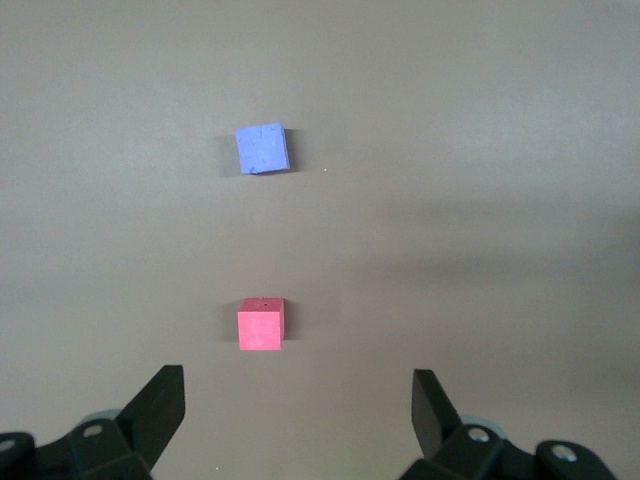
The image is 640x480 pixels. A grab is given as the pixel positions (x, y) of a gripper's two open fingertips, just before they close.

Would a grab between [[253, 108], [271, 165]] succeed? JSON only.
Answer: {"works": false, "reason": "finger_hits_object"}

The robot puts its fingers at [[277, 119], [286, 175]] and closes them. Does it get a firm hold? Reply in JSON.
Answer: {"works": true}

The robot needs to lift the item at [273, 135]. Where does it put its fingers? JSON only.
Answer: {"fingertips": [[235, 154], [294, 145]]}

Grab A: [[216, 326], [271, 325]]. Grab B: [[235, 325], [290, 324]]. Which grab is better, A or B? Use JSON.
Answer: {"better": "B", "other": "finger_hits_object"}

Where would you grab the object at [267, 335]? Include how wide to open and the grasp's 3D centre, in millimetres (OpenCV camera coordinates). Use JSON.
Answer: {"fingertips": [[235, 322], [289, 322]], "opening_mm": 81, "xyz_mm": [-91, 117, 583]}

